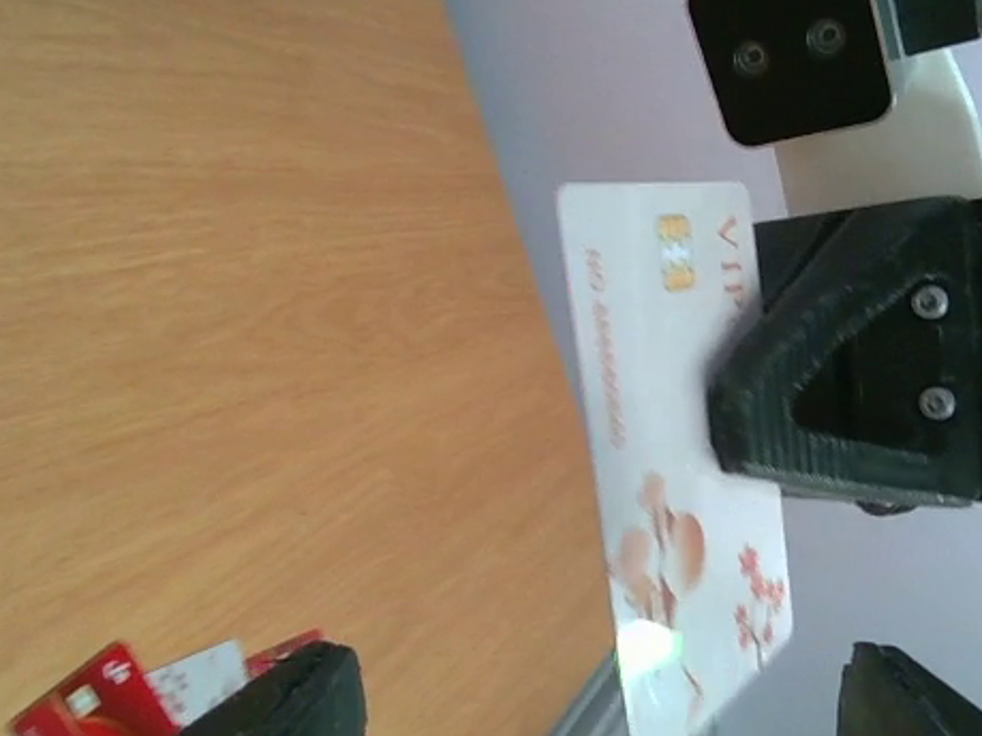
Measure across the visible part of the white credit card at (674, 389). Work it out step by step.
Real span ≈ 8.5 cm
Edges: (651, 184), (712, 718)
Span in pixels = √((712 − 651)² + (718 − 184)²) = 537 px
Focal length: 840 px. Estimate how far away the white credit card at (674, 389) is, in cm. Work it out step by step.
Distance = focal length × real span ÷ span in pixels = 840 × 8.5 ÷ 537 = 13.3 cm
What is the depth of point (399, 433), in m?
0.566
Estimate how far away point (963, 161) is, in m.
0.204
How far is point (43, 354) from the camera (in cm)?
36.7
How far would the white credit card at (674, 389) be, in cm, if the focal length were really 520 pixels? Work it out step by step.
Distance = focal length × real span ÷ span in pixels = 520 × 8.5 ÷ 537 = 8.2 cm
